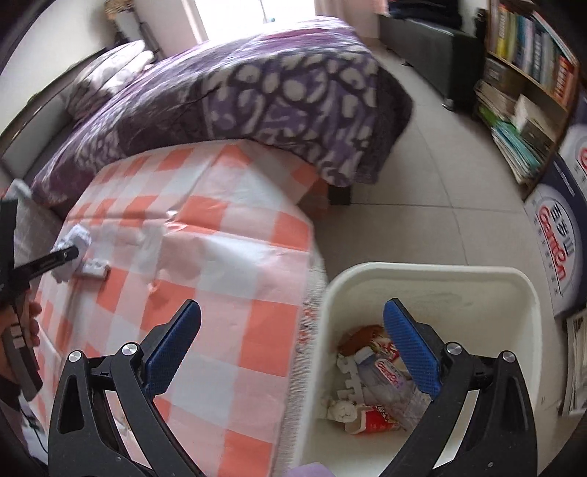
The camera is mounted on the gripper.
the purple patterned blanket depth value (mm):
273
